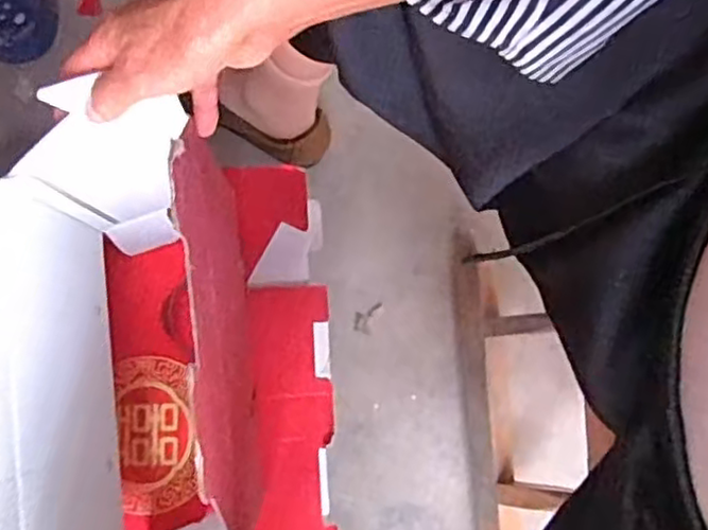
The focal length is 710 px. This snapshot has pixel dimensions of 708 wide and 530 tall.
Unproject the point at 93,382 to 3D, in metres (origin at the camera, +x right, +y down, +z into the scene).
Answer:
(-0.208, 0.094, 0.561)

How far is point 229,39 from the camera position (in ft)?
1.078

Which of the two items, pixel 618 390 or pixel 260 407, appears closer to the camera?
pixel 618 390

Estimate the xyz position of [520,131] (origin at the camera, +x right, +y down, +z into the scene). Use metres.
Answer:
(0.092, -0.075, 0.400)

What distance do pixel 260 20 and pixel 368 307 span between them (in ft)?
1.577

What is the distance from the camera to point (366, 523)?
2.391ft

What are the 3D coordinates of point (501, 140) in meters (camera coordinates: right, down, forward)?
(0.085, -0.073, 0.416)

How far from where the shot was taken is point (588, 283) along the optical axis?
388 mm

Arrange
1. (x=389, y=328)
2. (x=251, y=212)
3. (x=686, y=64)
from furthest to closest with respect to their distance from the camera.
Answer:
(x=389, y=328)
(x=251, y=212)
(x=686, y=64)

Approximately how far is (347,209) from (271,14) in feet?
1.539

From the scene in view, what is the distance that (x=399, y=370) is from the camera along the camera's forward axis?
76.3 cm

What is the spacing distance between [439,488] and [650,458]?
1.357 feet

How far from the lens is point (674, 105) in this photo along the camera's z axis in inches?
13.94

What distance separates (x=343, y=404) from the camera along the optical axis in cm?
74.4

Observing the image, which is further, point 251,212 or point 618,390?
point 251,212

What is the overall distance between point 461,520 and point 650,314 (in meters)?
0.461

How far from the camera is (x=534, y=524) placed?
0.728 m

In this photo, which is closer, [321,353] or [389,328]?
[321,353]

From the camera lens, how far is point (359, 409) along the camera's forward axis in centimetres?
74.6

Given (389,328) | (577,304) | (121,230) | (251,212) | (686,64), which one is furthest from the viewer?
(389,328)

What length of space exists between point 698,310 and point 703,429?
5.2cm

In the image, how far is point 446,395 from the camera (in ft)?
2.509

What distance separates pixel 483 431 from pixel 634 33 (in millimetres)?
480
